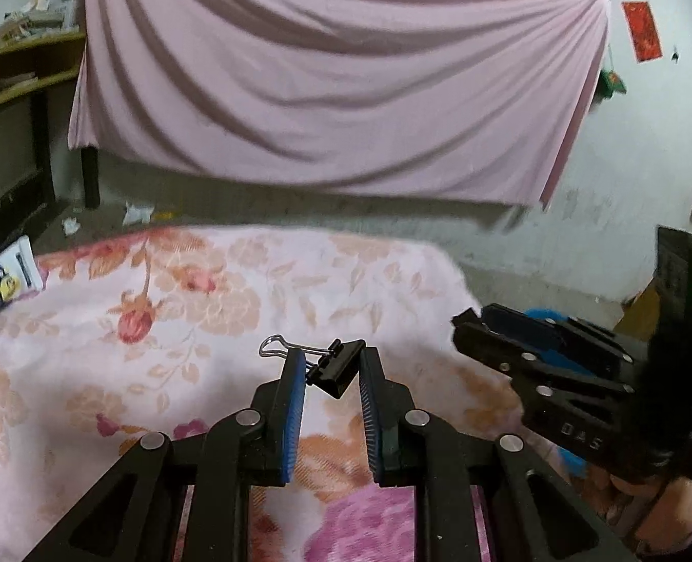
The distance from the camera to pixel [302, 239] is 279 mm.
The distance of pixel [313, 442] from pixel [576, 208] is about 1622 mm.
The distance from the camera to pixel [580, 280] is 1539 mm.
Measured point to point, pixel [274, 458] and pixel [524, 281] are 1655 mm apart.
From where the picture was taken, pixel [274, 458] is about 64 mm away.
